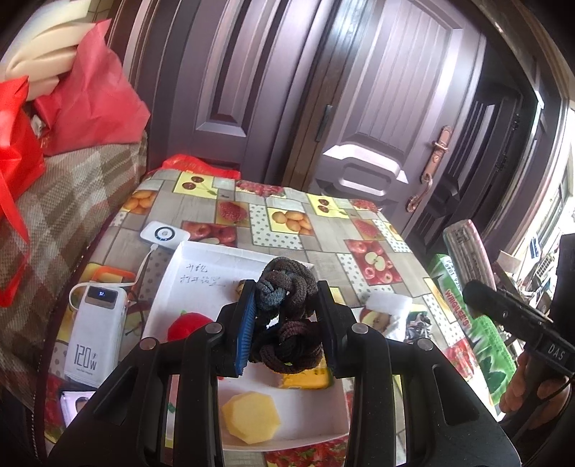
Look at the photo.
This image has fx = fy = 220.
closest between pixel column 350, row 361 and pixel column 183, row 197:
Pixel column 350, row 361
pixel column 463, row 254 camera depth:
115 mm
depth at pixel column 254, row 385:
238 mm
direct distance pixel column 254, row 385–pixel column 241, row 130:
839 mm
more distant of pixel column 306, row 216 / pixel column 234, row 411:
Pixel column 306, row 216
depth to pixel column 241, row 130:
800 mm
